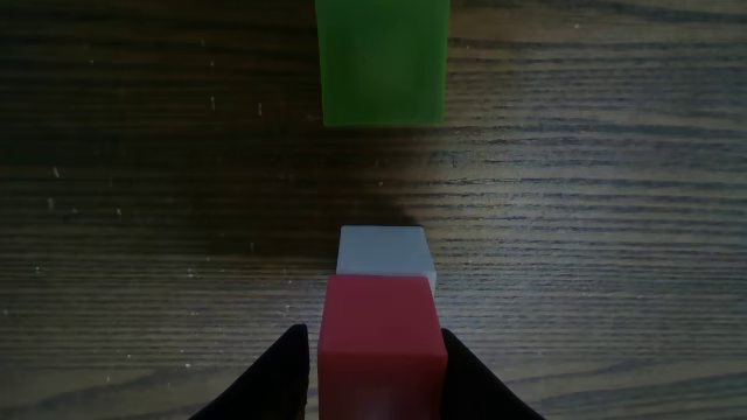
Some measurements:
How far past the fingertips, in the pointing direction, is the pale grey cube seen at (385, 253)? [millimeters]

Approx. 19 mm.

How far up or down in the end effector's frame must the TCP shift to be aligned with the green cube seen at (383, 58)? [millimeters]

Up: 69 mm.

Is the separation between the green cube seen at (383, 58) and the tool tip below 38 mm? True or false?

False.

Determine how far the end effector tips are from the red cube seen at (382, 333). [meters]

Approx. 0.021 m.

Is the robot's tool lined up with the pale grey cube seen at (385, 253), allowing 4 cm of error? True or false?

True.

